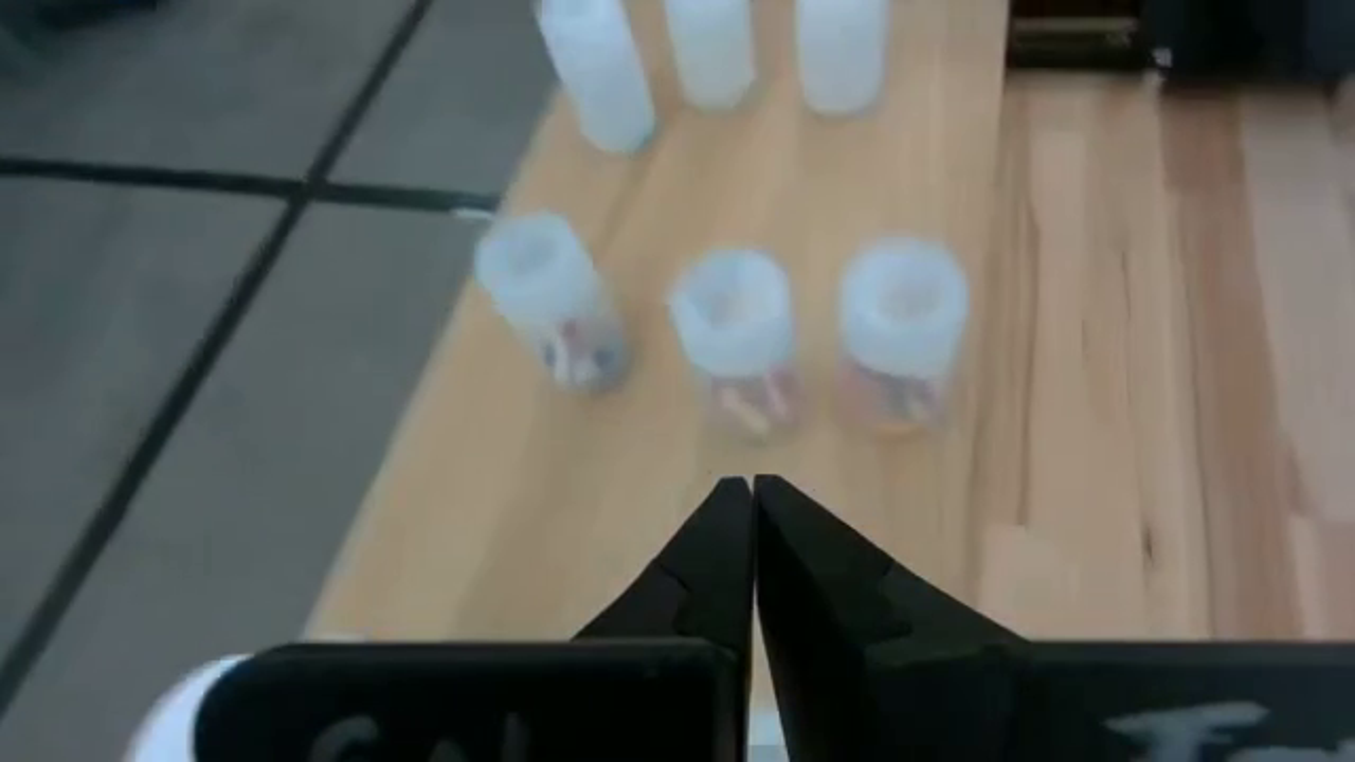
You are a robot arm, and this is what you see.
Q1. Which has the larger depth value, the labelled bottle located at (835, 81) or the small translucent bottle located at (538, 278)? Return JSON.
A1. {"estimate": "labelled bottle"}

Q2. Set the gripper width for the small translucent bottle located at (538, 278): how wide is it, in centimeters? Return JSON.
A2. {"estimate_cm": 3}

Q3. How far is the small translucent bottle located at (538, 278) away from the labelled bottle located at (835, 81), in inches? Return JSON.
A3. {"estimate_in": 6}

